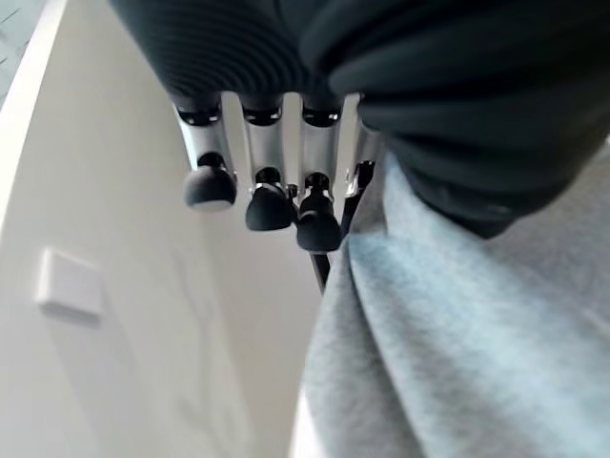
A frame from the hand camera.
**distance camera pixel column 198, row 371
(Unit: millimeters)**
Its depth is about 530 mm.

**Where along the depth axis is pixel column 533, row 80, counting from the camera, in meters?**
Estimated at 0.039 m.

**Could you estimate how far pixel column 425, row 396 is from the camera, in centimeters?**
About 6.4 cm from the camera.

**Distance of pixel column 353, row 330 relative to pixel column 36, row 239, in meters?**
About 0.468 m, straight-line.

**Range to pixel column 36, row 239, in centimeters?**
Roughly 37.5 cm.

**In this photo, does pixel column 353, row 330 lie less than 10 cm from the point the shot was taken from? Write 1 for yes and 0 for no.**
1

